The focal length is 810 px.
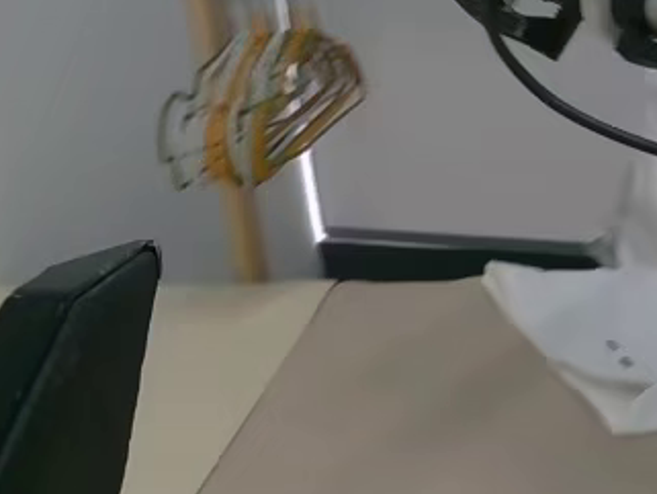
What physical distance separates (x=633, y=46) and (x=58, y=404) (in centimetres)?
36.1

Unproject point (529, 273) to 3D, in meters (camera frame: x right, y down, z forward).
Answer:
(0.177, 0.024, 0.713)

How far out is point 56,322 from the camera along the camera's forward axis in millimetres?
75

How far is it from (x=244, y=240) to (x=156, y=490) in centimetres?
32.0

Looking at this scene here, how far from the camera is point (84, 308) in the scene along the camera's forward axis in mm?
78

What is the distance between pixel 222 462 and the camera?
0.535m

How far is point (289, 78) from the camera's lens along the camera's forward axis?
0.703 m

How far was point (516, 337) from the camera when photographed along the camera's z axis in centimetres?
64.2

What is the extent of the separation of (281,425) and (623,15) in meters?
0.353

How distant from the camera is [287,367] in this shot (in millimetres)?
654

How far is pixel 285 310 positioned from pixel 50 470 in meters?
0.691

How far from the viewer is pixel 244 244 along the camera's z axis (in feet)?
2.603

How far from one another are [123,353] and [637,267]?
69.2 centimetres

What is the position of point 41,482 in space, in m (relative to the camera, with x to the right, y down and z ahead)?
(-0.024, 0.020, 0.068)

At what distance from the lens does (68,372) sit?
0.239ft

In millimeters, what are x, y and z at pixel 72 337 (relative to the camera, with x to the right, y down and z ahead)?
(-24, 8, 75)

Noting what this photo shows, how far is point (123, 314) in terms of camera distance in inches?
3.48
